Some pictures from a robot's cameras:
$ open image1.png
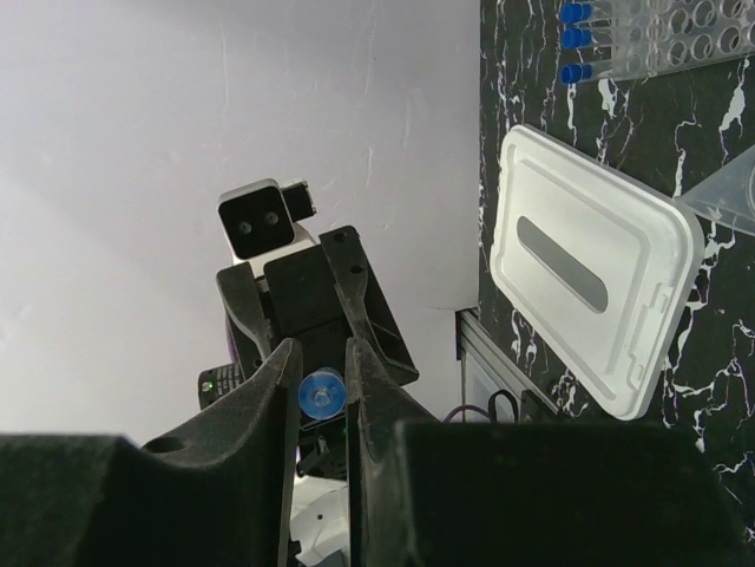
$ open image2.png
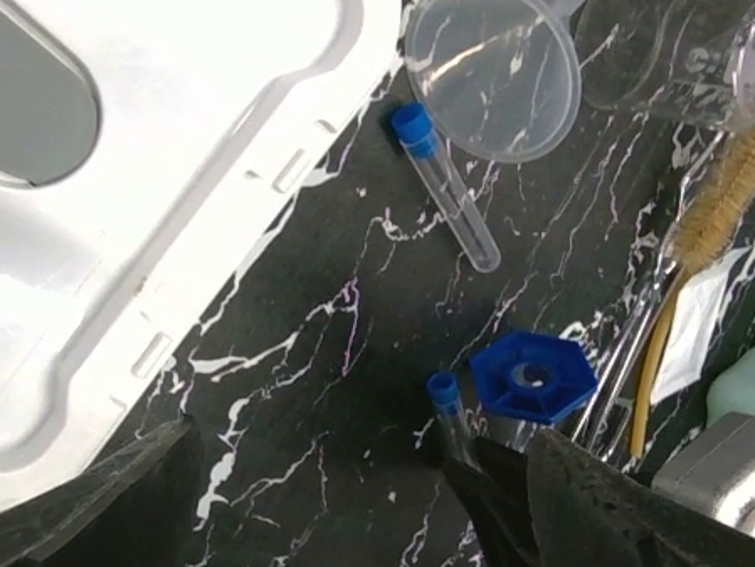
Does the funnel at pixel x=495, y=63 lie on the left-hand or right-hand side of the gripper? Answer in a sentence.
The funnel at pixel x=495, y=63 is positioned to the gripper's right.
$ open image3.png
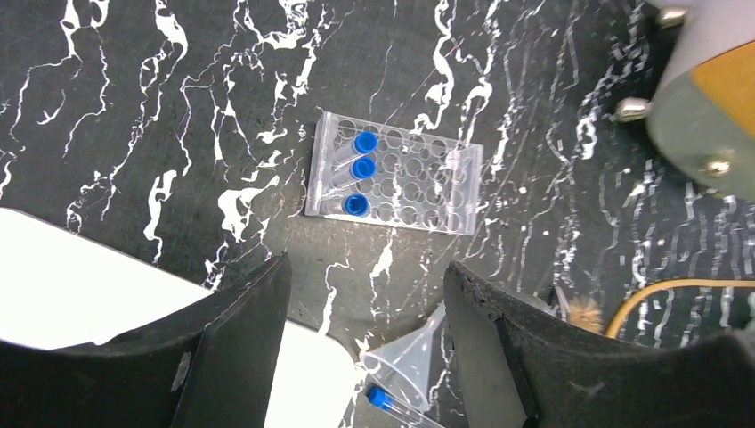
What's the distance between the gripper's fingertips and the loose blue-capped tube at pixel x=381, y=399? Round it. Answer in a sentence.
The straight-line distance between the gripper tips and the loose blue-capped tube at pixel x=381, y=399 is 8 in.
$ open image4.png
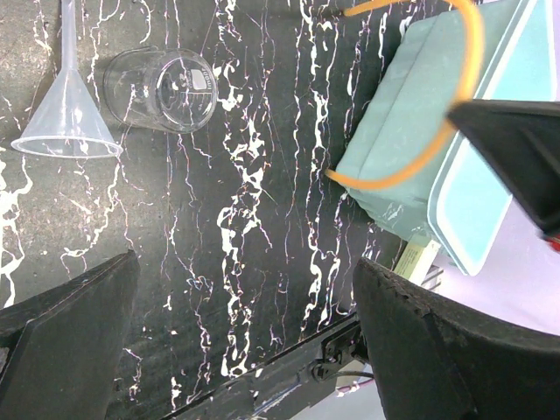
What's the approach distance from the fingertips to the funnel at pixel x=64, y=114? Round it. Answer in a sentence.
The fingertips would draw even with the funnel at pixel x=64, y=114 after a forward move of 4 in.
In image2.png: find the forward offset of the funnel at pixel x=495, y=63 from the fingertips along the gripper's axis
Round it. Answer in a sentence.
Projected onto the approach axis, the distance from the fingertips to the funnel at pixel x=495, y=63 comes to 7 in.
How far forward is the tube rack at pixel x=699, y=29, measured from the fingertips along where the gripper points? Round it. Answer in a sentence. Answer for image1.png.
The forward distance from the fingertips along the gripper's pointing direction to the tube rack at pixel x=699, y=29 is 10 in.
